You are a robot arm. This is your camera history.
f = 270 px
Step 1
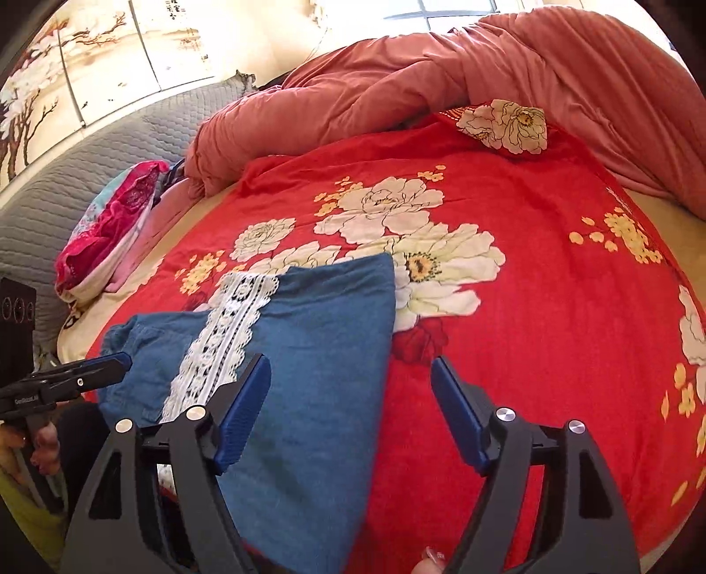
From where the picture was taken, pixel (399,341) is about 182 millimetres away.
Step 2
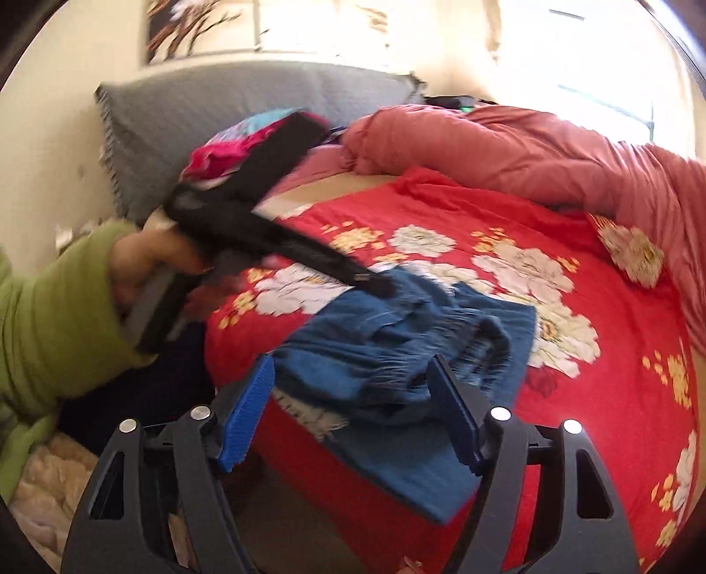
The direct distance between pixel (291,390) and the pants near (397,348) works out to 87 millimetres.
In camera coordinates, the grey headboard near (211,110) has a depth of 830 millimetres.
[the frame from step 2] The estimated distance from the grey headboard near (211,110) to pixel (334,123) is 683 millimetres.
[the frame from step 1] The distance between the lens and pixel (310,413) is 143 millimetres.
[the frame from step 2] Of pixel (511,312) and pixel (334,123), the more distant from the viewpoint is pixel (334,123).
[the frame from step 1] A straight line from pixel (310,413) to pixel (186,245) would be 474 millimetres long.
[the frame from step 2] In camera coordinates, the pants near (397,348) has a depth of 187 millimetres.
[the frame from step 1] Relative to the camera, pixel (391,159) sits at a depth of 458 millimetres.
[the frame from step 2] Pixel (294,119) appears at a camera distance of 147 millimetres.
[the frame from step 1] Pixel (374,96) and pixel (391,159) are 154 millimetres apart.
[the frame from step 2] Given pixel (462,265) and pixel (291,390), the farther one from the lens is pixel (462,265).
